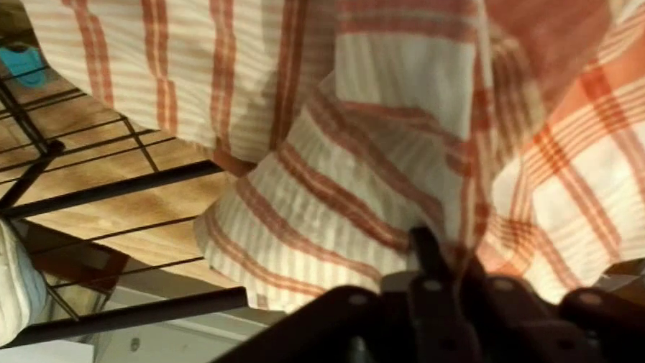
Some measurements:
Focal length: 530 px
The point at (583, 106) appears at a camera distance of 20 centimeters.
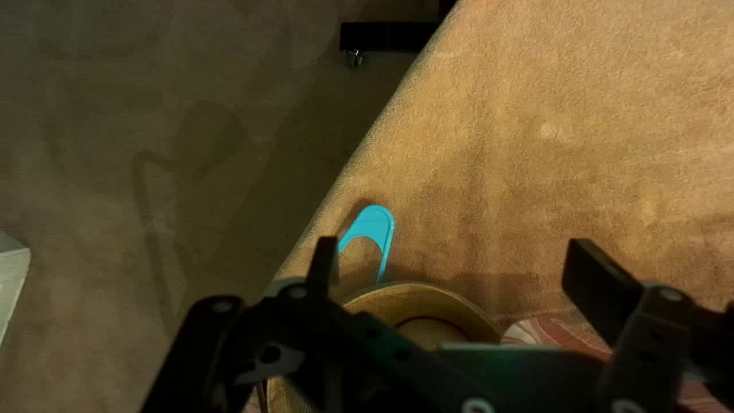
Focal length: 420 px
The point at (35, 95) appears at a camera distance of 144 centimeters.
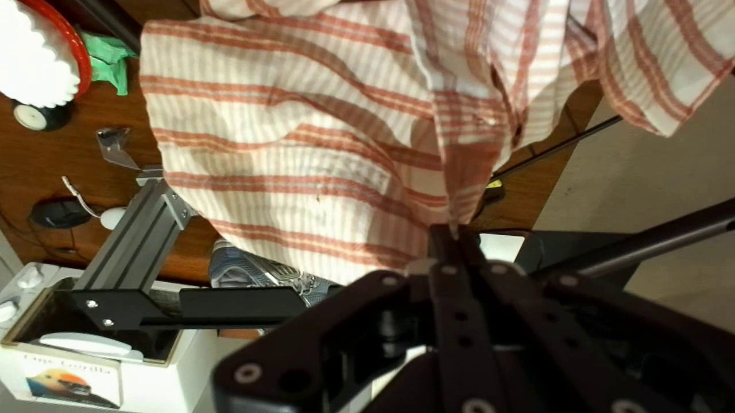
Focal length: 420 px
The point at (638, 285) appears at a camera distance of 200 centimeters.
